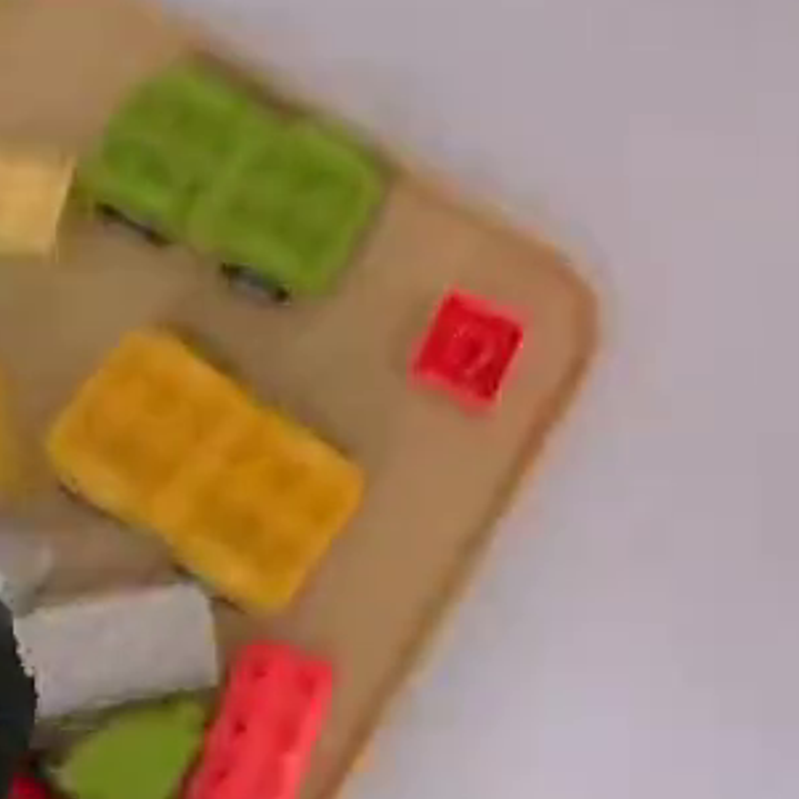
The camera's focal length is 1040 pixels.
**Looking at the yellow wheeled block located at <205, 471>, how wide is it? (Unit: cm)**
Approximately 5.4 cm.

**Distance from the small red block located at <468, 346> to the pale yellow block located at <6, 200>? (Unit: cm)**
It's about 17.4 cm.

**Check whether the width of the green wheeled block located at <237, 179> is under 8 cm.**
no

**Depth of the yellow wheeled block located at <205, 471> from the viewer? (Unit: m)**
It's roughly 0.342 m from the lens.

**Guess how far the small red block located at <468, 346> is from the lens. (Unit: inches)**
Its depth is about 14.6 in.

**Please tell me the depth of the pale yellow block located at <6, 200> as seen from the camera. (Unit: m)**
I'd say 0.370 m.

